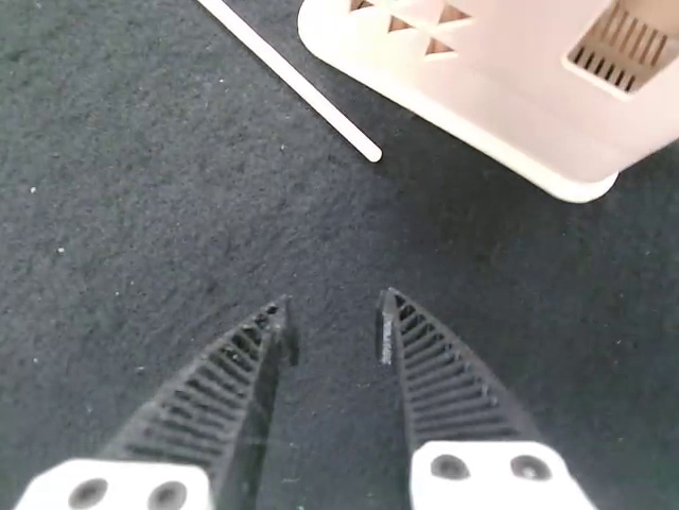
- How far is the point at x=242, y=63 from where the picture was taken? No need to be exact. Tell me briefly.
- 19 cm from the camera.
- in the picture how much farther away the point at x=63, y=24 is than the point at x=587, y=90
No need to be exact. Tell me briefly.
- Estimated 5 cm.
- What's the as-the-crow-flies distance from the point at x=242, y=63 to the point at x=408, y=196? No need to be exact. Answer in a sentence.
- The distance is about 8 cm.
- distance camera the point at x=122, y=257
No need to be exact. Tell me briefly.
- 17 cm or so.
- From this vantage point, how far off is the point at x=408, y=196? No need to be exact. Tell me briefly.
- 18 cm, roughly.
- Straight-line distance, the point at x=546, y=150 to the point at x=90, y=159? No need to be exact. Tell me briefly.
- About 17 cm apart.
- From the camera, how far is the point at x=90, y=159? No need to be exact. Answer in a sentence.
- It's roughly 18 cm from the lens.
